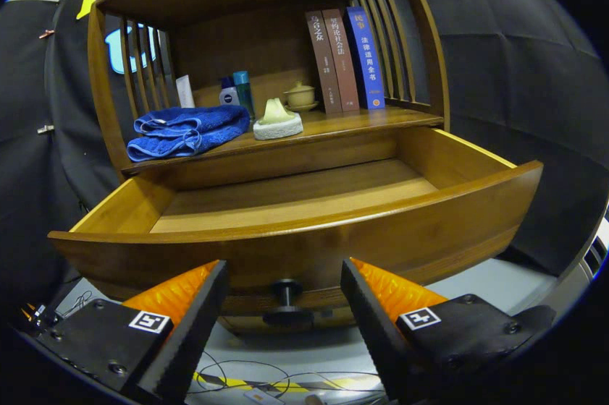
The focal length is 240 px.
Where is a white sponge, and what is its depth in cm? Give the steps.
Position in the image: (284, 129)
Edge pixels: (254, 132), (301, 122)
Span in pixels = sqrt((301 - 254)^2 + (132 - 122)^2) = 48 px
True span: about 6.9 cm
Depth = focal length * true span / span in pixels = 240 * 6.9 / 48 = 34.5 cm
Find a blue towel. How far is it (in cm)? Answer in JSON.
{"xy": [184, 130], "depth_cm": 34.4}
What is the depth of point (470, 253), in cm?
14.5
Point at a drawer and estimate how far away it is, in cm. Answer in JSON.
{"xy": [419, 205], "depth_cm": 12.8}
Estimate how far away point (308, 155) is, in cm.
45.3
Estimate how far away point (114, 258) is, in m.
0.145
